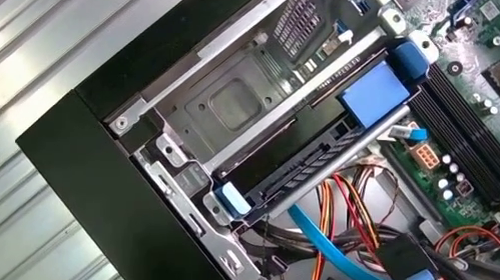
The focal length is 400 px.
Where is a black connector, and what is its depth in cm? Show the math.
Position in the image: (402, 256)
Opposite edges: (387, 272), (422, 249)
Span in pixels = sqrt((422 - 387)^2 + (272 - 249)^2) = 42 px
Real span ≈ 1.4 cm
Distance = focal length * real span / span in pixels = 400 * 1.4 / 42 = 13.3 cm
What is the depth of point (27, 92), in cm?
35.5
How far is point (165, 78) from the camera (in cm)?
17.9
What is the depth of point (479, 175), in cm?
32.0
